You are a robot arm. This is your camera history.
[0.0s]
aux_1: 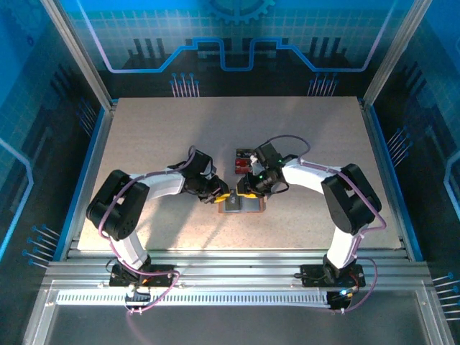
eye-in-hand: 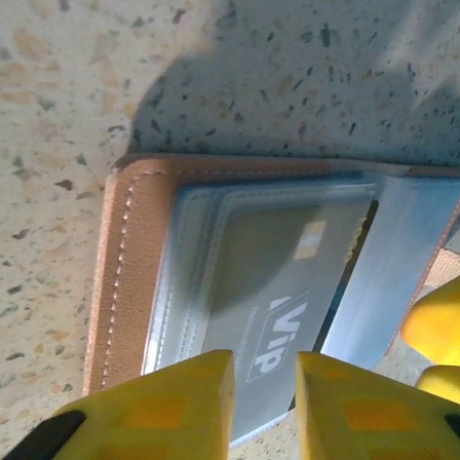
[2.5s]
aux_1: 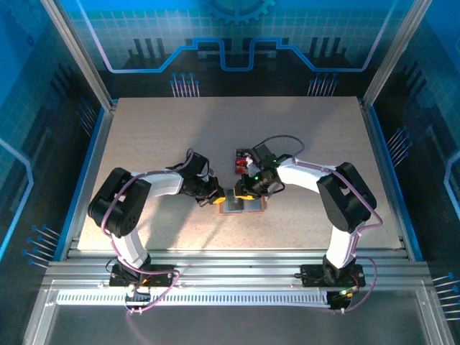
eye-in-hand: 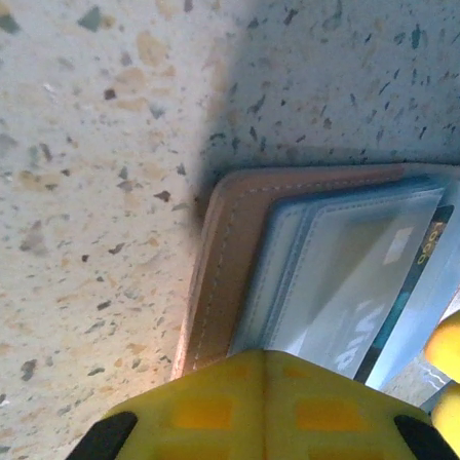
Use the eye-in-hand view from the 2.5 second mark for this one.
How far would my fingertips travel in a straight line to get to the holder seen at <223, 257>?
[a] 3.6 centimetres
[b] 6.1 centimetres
[a]
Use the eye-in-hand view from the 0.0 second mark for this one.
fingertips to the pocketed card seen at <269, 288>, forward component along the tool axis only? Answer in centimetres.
1.6 centimetres
